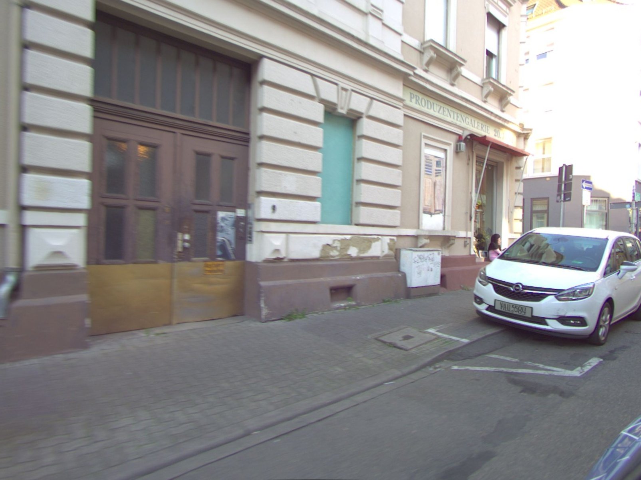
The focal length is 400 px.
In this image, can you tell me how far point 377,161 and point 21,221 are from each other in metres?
5.84

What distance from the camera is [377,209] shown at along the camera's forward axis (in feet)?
25.8

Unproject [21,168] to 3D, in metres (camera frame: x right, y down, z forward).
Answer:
(-3.18, -0.74, 4.19)

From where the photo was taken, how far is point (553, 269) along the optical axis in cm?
597

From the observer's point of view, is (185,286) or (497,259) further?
(497,259)

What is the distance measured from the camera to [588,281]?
5.58 meters

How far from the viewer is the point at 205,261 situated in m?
5.85

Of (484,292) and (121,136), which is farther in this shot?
(484,292)

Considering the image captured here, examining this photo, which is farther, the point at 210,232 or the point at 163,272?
the point at 210,232

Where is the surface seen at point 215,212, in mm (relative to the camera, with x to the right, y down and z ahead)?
(-1567, -393, 5907)

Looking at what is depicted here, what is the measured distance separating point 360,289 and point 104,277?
426 centimetres

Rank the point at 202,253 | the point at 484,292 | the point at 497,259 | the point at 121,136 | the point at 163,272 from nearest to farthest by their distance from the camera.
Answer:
the point at 121,136 < the point at 163,272 < the point at 202,253 < the point at 484,292 < the point at 497,259

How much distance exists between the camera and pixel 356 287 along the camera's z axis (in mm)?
7374

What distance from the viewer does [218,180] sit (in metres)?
5.93

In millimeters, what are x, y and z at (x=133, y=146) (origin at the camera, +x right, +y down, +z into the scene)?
(-2425, -1167, 5104)

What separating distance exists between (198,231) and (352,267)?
9.65ft

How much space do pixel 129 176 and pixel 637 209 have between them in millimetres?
29826

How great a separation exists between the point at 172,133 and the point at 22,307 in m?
2.72

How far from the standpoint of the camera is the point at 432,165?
960 cm

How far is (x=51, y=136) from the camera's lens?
4.23m

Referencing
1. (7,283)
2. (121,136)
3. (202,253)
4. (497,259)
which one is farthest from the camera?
(497,259)

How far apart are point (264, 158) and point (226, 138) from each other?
0.64m

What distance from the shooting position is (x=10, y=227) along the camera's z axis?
4.09 meters
